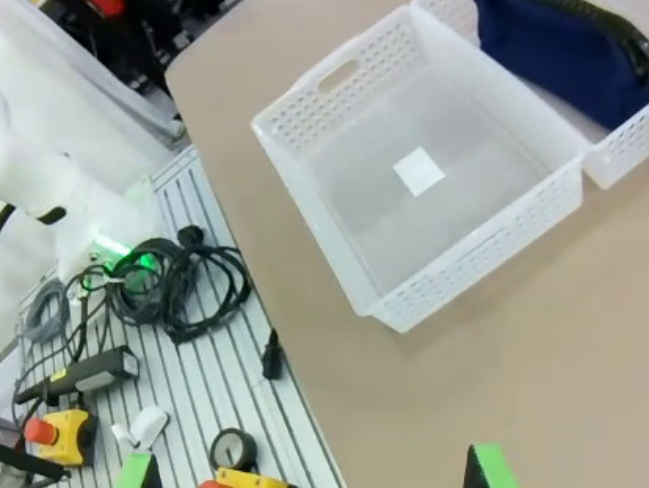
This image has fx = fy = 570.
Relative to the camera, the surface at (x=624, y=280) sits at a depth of 404mm.
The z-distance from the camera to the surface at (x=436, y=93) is 594mm.
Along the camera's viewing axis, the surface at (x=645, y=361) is 367mm out.
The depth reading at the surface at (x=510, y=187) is 494mm.
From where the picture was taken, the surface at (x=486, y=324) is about 447mm away.
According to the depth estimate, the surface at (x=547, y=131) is 435mm from the camera.
